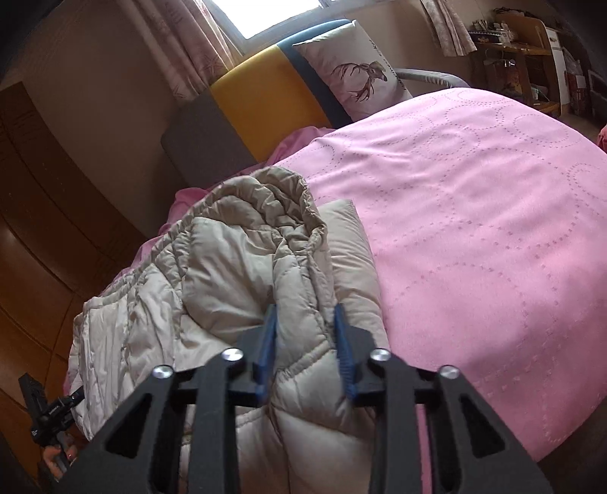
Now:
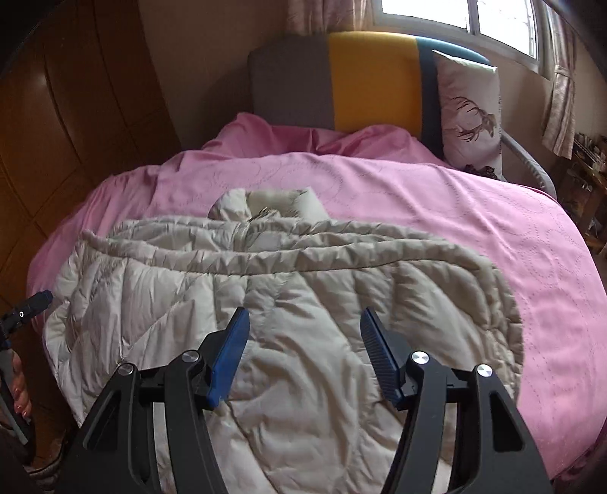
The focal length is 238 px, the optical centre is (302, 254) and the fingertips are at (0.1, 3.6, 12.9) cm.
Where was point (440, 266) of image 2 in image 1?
[214, 206]
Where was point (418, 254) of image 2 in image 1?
[202, 207]
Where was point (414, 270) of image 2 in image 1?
[198, 219]
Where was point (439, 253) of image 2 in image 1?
[213, 197]
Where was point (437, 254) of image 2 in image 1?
[213, 198]
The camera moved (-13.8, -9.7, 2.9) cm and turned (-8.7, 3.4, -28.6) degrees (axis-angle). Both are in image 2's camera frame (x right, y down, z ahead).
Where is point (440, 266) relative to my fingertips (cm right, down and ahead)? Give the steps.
In image 1: (214, 206)
Lens distortion: too large to triangulate
Depth by eye ≈ 13.9 cm
Right of the camera ≈ 9.2 cm
Down from the camera ≈ 0.8 cm
From the fingertips = (right, down, depth) - fingertips = (9.2, 0.8, 13.9) - (0.1, 3.6, 12.9) = (9.1, -2.8, 1.0) cm
Between the fingers? no
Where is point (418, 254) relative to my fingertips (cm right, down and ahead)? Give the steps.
In image 1: (202, 207)
Lens distortion: too large to triangulate
Depth by eye ≈ 14.8 cm
Right of the camera ≈ 7.9 cm
Down from the camera ≈ 0.0 cm
From the fingertips = (right, down, depth) - fingertips = (7.9, 0.0, 14.8) - (0.1, 3.6, 12.9) = (7.8, -3.6, 1.9) cm
Between the fingers? no
